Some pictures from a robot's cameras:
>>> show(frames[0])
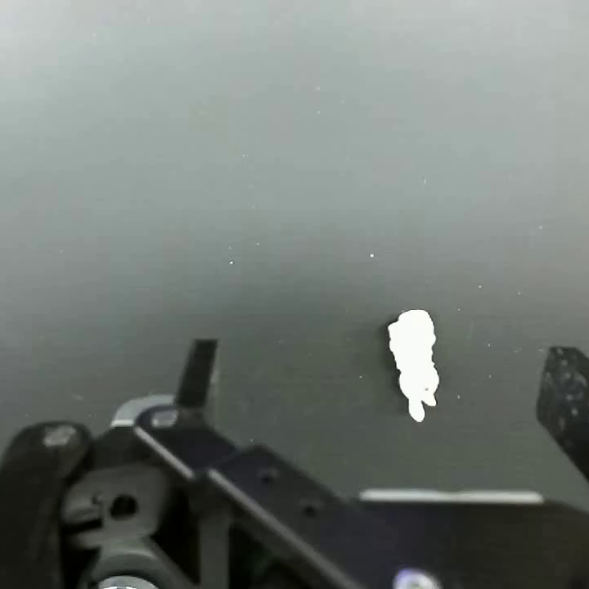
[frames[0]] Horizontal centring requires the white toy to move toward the left.
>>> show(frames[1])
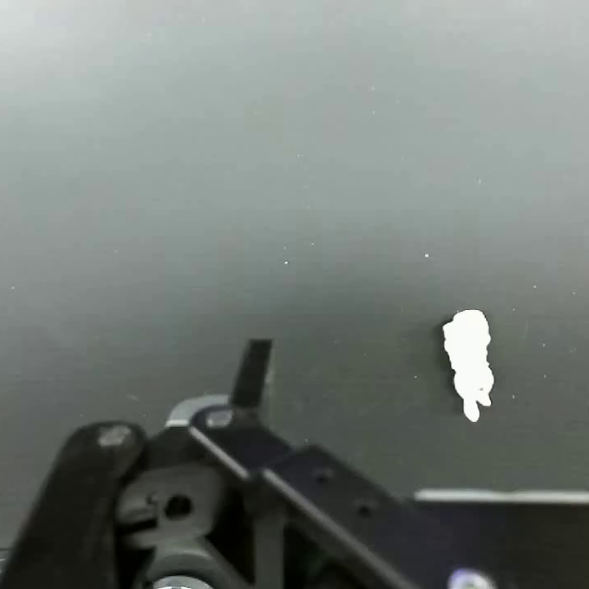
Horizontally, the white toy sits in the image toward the right.
